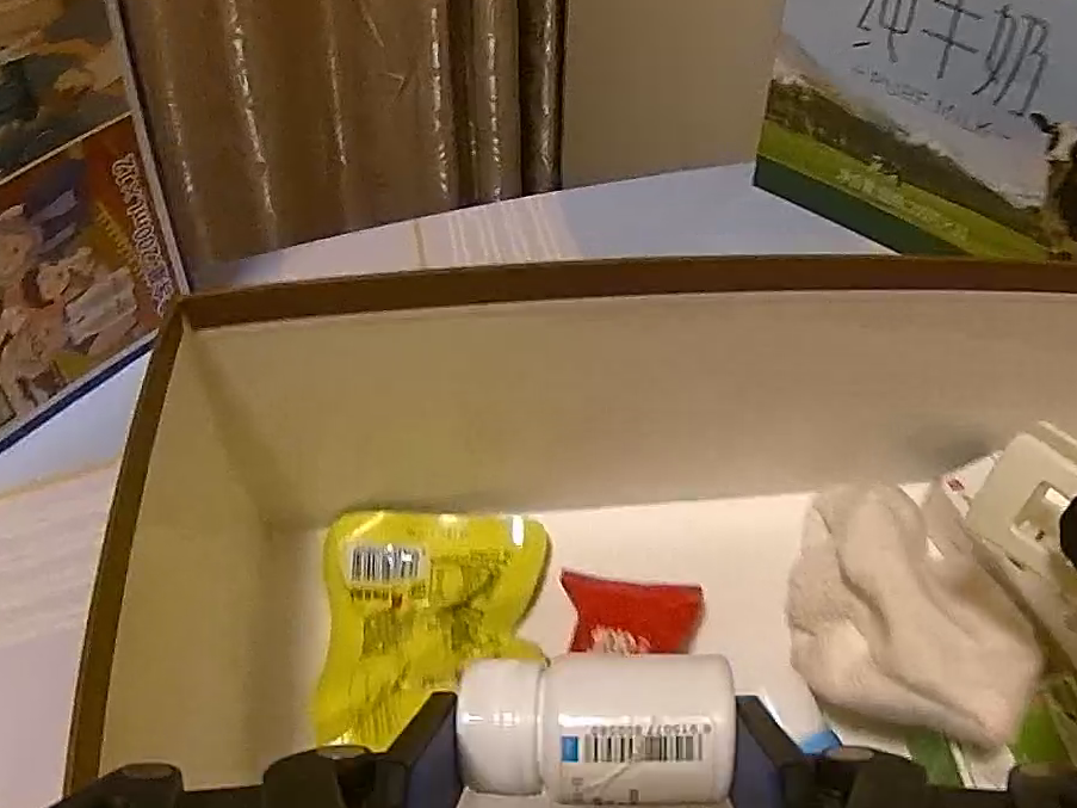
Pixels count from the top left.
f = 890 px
In which direction, leftward or rightward from the camera, would a sideways sweep of the small white pill bottle at 605,729 bring it into contact with the yellow packet at 432,594?
leftward
Which would a tape measure from the camera show a smaller reading for, the yellow packet at 432,594 or the small white pill bottle at 605,729?
the small white pill bottle
Reading the scene right to left like a line of text, which comes first, the yellow packet at 432,594 or the small white pill bottle at 605,729?
the small white pill bottle
